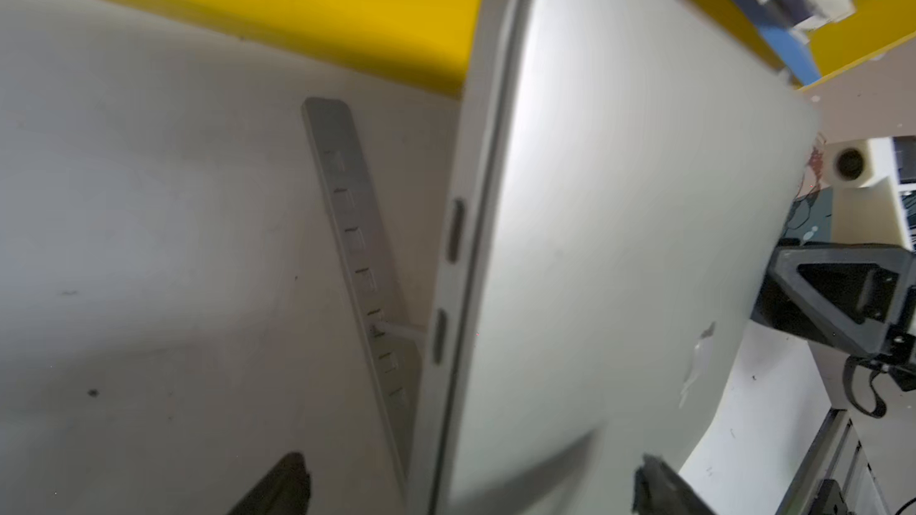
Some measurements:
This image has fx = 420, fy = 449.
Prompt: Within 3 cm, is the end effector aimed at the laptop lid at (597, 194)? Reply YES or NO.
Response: NO

